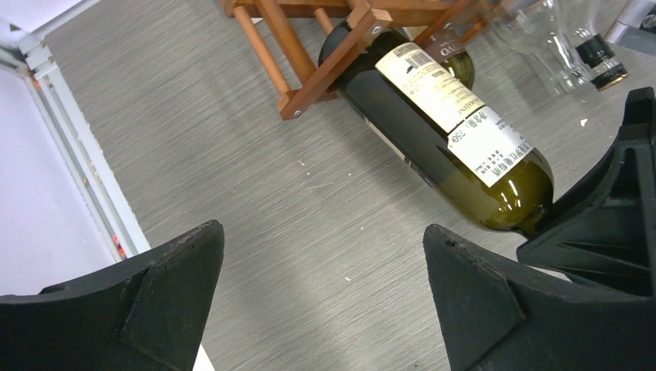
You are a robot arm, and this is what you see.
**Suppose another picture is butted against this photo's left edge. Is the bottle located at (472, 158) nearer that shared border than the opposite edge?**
no

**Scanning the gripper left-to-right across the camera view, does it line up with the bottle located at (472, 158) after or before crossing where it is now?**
after

